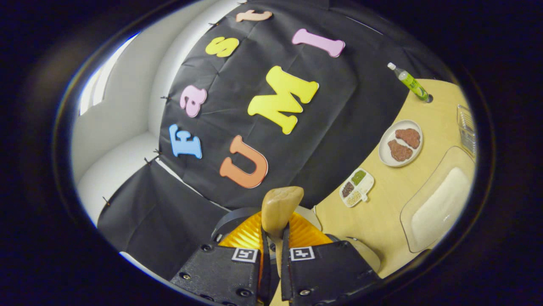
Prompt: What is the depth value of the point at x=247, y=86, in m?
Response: It's 0.683 metres away.

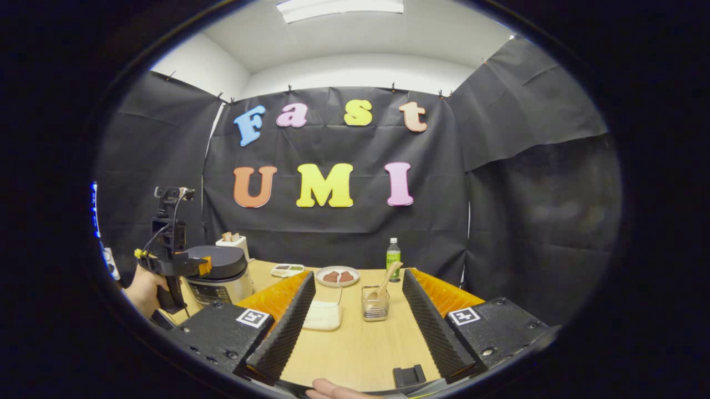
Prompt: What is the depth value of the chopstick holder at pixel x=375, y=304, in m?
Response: It's 0.429 metres away.

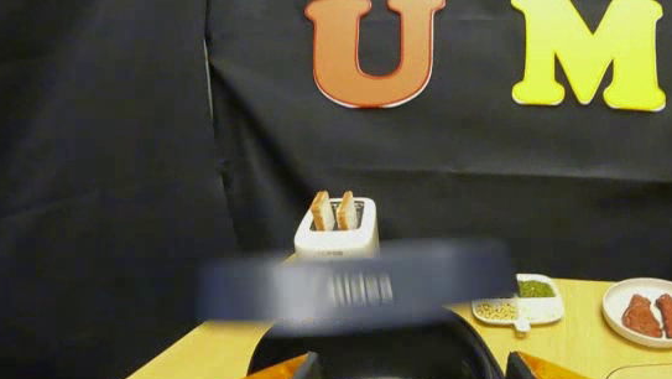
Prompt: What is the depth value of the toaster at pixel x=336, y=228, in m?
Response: It's 0.638 metres away.

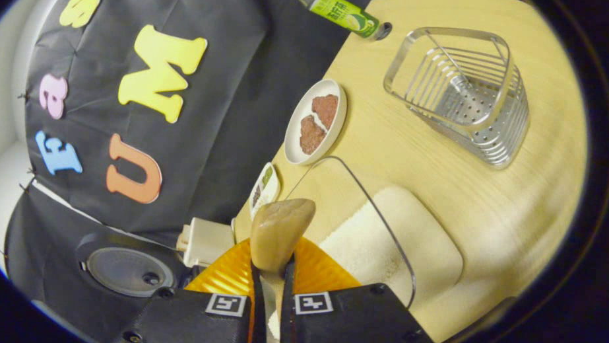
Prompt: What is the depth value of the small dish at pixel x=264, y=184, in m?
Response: It's 0.619 metres away.

